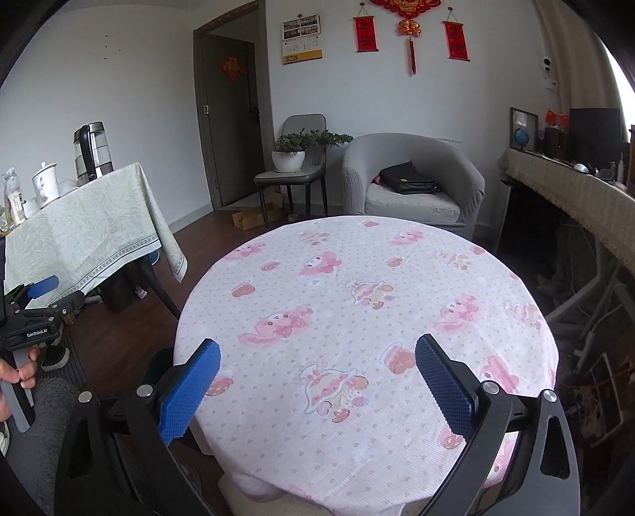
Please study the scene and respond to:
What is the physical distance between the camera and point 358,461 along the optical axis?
131 millimetres

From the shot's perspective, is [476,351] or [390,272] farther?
[390,272]

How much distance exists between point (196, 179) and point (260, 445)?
2.52 metres

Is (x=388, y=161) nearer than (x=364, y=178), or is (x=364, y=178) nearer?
(x=364, y=178)

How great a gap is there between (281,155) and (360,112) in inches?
24.92

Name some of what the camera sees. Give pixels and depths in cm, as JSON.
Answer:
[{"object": "round table", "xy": [357, 286], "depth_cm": 30.7}]

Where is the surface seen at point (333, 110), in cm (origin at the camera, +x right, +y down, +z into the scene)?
(12.1, -112.4, 148.6)

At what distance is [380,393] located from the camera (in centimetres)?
17.9

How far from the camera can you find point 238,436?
0.15 m

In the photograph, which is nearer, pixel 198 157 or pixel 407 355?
pixel 407 355

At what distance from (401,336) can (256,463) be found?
0.589 ft

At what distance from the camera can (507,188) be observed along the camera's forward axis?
1097 mm

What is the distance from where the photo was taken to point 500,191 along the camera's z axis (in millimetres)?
1189

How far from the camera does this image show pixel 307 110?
1.55 m

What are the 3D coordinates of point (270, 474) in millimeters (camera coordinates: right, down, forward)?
(-33, 147, 124)

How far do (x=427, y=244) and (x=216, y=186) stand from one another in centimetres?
246.5

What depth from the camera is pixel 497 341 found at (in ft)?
0.66

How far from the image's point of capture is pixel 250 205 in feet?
7.93
